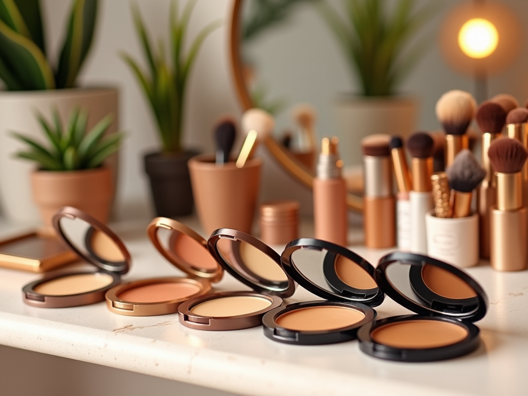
Operator: How far would I have to move to get from the brown compact case near <168, 287> to the open compact case near <431, 307> in a straight line? (in cm) Round it.
Robot: about 21 centimeters
Operator: Q: distance between the foundation bottle near <330, 196> and the makeup brush near <487, 190>? (in cm) Round it.
Robot: about 13 centimeters
Operator: The makeup brush near <487, 190> or the foundation bottle bigger?
Robot: the makeup brush
Operator: For my lab report, what is the width of the brown compact case near <168, 287>? (in cm) Round it.
Robot: about 8 centimeters
Operator: I'm about to grab the foundation bottle. How wide is it? (in cm) Round it.
Robot: about 3 centimeters
